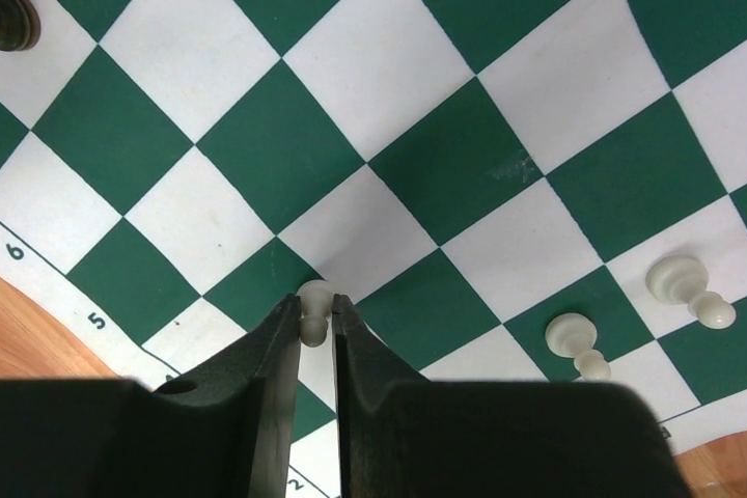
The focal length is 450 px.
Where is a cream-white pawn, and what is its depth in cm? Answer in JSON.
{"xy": [314, 293], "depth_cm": 14.7}
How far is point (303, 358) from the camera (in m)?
0.167
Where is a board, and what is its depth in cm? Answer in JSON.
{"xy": [459, 156], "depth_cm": 12.8}
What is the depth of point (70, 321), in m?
0.169
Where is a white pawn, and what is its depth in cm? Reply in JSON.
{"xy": [679, 274], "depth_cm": 13.2}
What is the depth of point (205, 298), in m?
0.158
